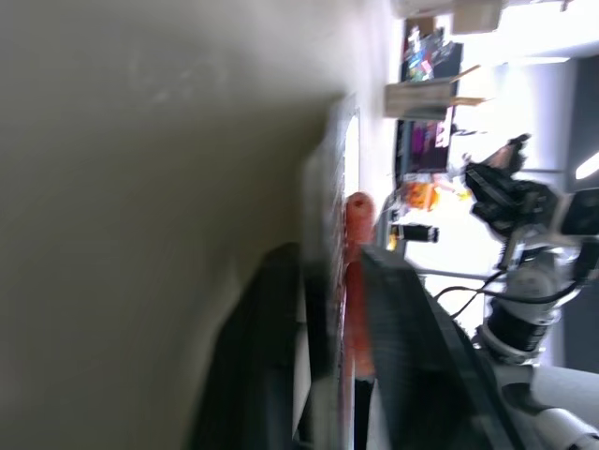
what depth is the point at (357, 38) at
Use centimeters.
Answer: 21.9 cm
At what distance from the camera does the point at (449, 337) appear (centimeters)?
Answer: 6.5 cm
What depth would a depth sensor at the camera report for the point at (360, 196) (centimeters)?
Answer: 12.6 cm
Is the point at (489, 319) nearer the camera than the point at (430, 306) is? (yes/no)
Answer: No
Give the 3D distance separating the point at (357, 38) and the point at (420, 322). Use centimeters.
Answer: 20.0 cm
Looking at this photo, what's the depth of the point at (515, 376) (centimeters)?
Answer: 42.1 cm
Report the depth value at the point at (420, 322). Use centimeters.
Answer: 6.7 cm
